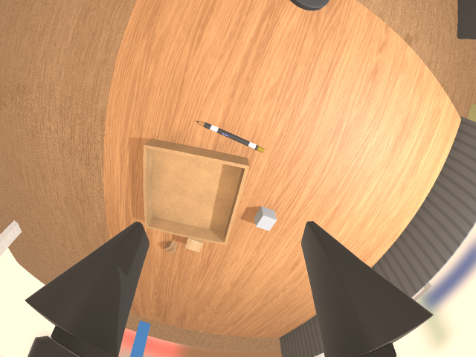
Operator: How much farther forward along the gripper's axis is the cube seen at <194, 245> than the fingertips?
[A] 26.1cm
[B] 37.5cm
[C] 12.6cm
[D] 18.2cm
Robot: [A] 26.1cm
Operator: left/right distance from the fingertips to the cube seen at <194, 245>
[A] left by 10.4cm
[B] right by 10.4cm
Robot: [A] left by 10.4cm
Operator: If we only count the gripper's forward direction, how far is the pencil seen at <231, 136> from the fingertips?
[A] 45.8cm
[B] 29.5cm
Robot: [B] 29.5cm
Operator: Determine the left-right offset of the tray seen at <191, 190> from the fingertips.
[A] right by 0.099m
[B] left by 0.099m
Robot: [B] left by 0.099m
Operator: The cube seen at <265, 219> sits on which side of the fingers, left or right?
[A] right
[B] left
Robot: [A] right
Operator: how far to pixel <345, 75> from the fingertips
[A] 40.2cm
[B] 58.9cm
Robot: [A] 40.2cm
